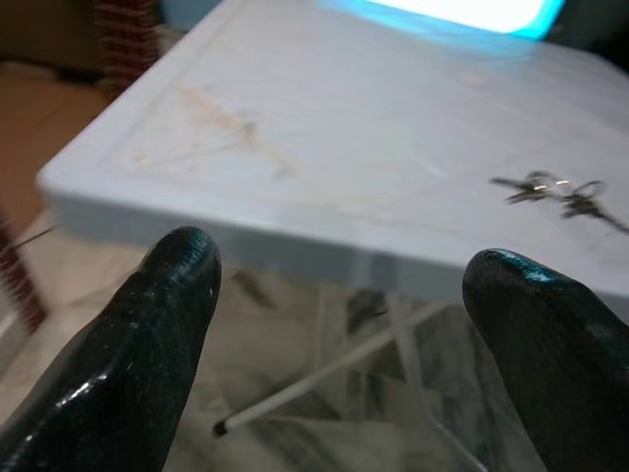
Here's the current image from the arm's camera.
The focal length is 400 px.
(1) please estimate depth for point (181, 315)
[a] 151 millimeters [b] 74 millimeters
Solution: [b]
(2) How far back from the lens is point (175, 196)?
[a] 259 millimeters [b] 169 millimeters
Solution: [a]
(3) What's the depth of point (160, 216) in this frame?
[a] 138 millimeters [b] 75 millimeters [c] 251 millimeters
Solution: [c]
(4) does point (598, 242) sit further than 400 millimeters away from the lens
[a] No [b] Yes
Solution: [a]
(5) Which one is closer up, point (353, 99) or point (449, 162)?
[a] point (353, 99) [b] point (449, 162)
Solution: [b]
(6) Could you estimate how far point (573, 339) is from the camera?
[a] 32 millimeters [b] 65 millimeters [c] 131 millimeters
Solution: [b]
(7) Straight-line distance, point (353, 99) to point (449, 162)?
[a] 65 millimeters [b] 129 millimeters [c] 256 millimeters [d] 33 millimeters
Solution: [b]
